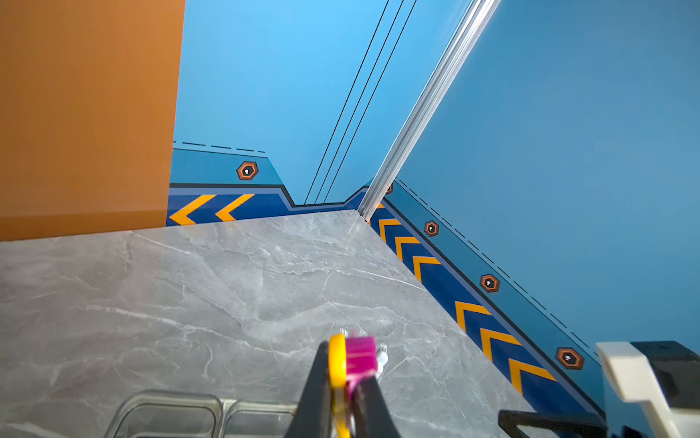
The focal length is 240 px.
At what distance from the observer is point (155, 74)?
12.98 inches

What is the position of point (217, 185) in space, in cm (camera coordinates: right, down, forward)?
(-25.0, -5.5, 49.3)

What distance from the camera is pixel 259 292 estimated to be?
1.445ft

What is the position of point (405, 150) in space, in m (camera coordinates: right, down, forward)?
(0.195, -0.188, 0.763)

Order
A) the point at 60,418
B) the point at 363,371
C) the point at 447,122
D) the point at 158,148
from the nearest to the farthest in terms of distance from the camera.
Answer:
the point at 363,371 → the point at 60,418 → the point at 158,148 → the point at 447,122

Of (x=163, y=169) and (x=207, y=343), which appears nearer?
(x=207, y=343)

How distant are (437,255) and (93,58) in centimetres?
78.1

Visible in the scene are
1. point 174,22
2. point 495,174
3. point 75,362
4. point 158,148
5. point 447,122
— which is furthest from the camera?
point 447,122

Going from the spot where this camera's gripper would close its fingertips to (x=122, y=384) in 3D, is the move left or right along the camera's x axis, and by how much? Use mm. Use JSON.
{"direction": "left", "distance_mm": 249}

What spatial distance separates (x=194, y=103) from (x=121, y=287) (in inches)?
10.79

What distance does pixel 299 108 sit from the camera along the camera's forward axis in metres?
0.497

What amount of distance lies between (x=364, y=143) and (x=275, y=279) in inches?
16.31

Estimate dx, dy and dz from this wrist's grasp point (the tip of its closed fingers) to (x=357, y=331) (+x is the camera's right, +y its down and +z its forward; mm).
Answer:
(29, 160, 377)

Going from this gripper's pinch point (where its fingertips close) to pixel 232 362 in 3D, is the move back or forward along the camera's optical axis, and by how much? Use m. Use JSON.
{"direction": "forward", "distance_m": 0.246}

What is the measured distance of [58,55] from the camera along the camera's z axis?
270 mm

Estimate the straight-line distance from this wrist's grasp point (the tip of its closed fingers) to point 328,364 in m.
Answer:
0.018

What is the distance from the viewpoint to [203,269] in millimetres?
425

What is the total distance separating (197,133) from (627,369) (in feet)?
1.808

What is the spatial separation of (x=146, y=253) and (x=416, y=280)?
2.009 ft

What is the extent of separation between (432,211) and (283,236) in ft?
1.450

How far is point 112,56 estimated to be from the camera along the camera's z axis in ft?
0.971

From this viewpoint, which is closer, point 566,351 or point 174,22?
point 174,22

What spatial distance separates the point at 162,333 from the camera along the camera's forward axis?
32.9 cm

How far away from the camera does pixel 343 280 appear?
560mm

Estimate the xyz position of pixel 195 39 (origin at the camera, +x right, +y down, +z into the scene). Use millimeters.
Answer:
(-201, -224, 335)

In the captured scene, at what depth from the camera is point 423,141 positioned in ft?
2.428

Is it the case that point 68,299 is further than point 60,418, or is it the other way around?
point 68,299
